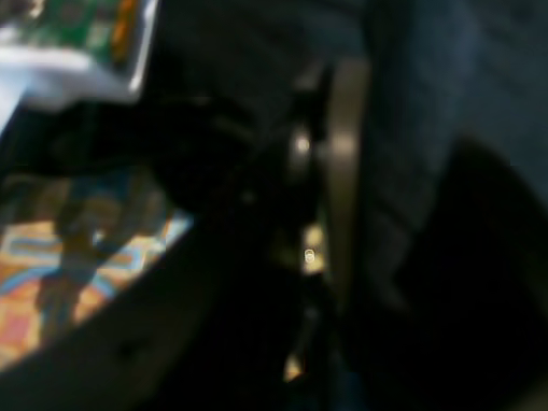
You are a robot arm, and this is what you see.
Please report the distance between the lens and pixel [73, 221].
About 277 millimeters

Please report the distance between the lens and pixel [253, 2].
About 277 millimeters

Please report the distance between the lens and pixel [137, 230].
About 269 millimeters

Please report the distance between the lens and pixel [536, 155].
About 231 millimeters

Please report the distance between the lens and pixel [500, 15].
About 247 millimeters

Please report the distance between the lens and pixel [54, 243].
About 277 millimeters

